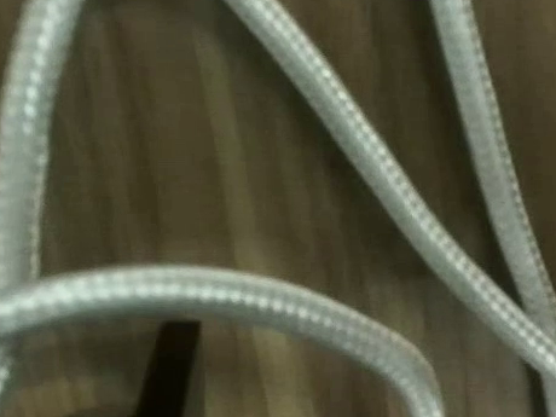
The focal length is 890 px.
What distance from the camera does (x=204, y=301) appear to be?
0.439 ft

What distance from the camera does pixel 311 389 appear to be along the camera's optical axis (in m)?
0.17

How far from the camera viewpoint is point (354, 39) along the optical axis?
0.479ft

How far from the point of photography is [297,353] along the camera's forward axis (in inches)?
6.43

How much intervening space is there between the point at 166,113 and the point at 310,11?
0.095 ft

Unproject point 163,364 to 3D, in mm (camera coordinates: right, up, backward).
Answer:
(-18, -24, -136)

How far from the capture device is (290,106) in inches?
5.88

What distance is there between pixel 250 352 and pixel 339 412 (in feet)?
0.07

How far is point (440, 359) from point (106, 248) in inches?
2.54

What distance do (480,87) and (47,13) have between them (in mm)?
69

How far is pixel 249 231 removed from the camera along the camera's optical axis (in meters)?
0.16

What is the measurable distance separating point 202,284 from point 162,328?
19 millimetres

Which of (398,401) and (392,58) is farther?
(398,401)

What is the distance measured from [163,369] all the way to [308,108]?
0.05 metres

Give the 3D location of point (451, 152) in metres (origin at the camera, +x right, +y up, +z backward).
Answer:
(0.030, 0.010, -0.152)

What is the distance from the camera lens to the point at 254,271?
15.8 cm

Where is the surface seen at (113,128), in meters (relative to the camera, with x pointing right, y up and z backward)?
(-0.028, 0.013, -0.150)

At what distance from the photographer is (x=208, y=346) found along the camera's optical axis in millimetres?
163

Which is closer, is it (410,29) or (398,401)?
(410,29)

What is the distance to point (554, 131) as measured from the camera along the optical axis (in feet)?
0.50
